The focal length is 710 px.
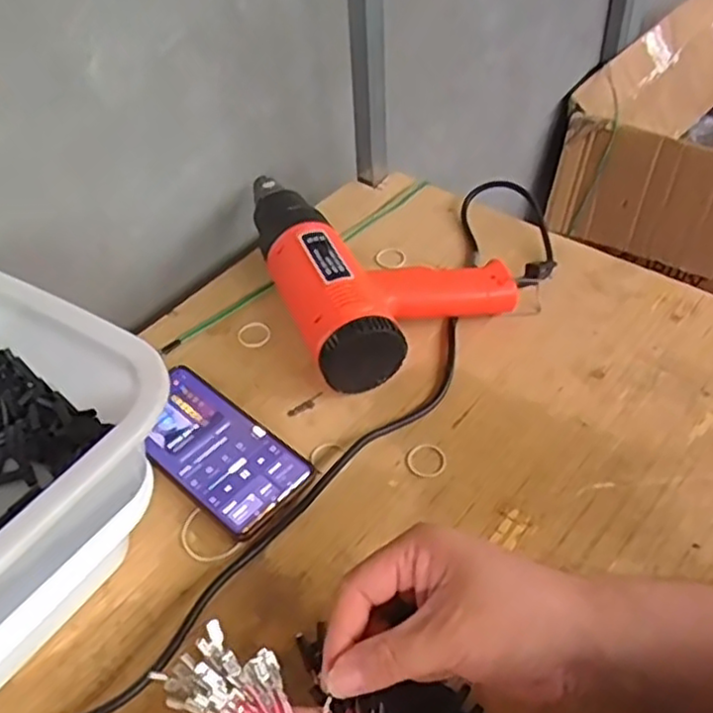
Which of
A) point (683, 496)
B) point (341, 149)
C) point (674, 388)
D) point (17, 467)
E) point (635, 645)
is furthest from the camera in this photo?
point (341, 149)

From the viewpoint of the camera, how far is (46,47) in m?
0.542

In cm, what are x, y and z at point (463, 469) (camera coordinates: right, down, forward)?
(7.9, 8.4, 52.1)

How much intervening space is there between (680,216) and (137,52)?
106.0 centimetres

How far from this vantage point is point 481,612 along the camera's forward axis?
0.330 m

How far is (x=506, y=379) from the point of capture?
57.9 centimetres

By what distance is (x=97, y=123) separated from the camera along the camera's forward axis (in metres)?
0.597

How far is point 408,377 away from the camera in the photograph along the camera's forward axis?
0.582 m

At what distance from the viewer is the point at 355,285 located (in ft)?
1.855

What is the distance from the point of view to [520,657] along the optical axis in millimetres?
325

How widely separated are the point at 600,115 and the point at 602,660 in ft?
4.235

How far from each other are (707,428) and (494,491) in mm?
173

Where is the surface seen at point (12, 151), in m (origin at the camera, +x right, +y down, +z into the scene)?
(-0.274, -0.164, 0.562)

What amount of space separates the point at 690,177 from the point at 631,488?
97.6cm

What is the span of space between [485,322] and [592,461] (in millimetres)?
160

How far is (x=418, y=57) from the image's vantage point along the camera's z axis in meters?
0.988

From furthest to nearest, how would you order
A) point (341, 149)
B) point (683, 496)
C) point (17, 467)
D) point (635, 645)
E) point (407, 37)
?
point (407, 37)
point (341, 149)
point (683, 496)
point (17, 467)
point (635, 645)

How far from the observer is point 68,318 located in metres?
0.421

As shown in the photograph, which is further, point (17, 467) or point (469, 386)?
point (469, 386)

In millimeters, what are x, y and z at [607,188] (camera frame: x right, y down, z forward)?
(483, -323, 1356)

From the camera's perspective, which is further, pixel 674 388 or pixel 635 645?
pixel 674 388

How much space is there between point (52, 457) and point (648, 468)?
405 mm
